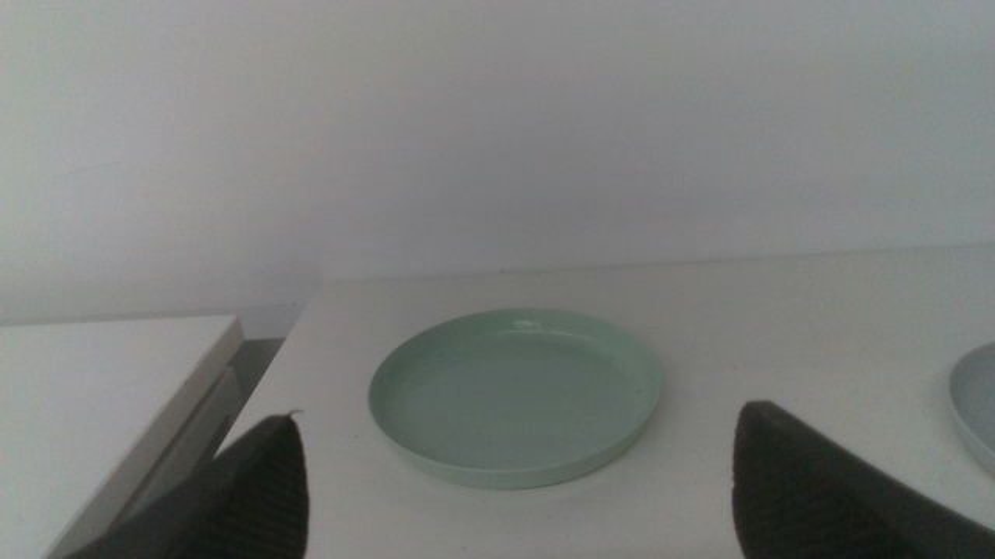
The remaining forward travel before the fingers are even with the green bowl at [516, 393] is 0.30 metres.
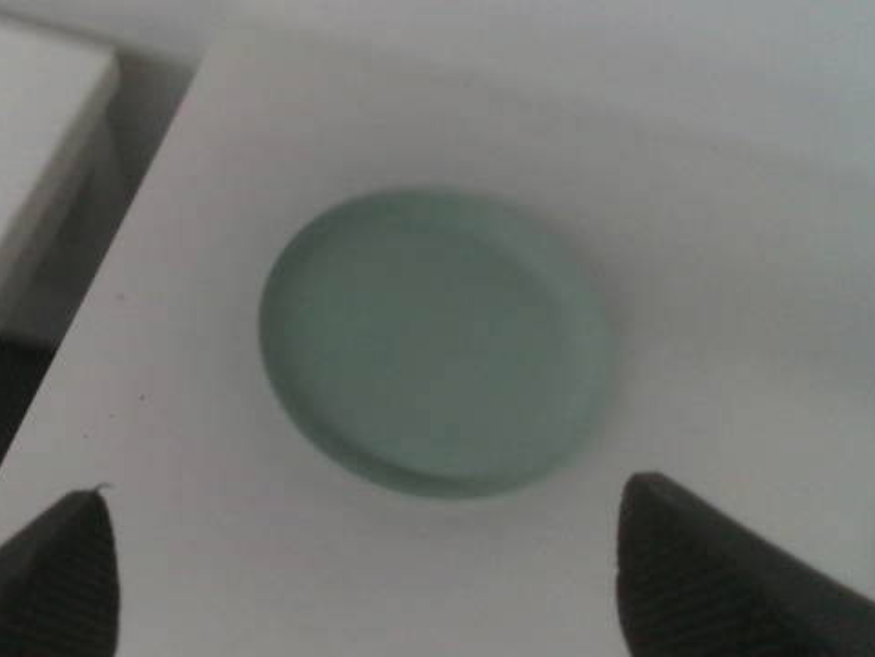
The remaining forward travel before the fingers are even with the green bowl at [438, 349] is 0.31 metres.
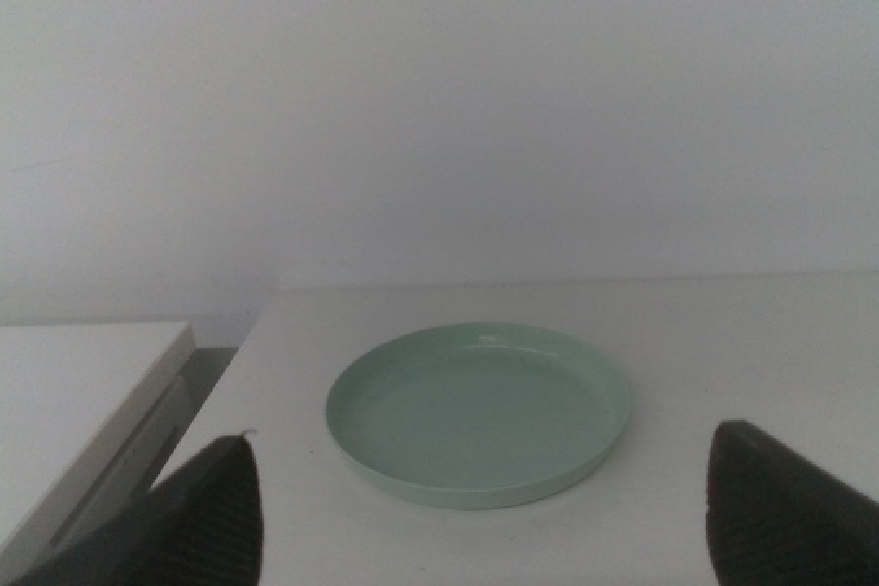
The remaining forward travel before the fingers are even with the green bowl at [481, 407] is 0.30 metres.
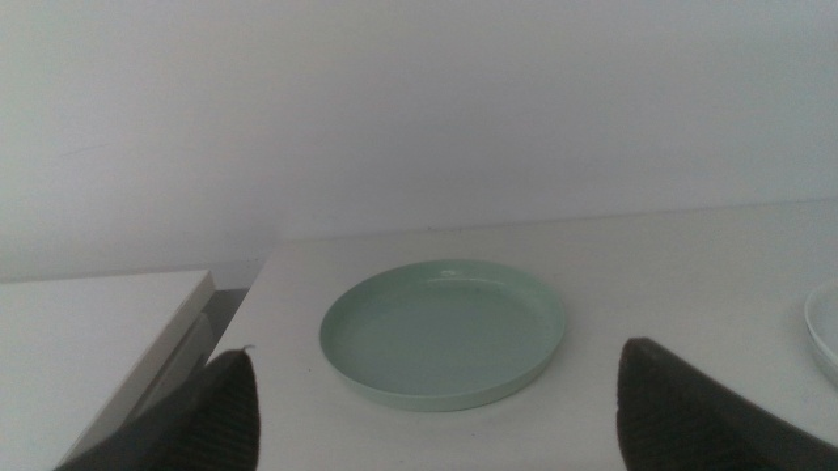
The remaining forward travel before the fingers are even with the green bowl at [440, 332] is 0.30 metres.
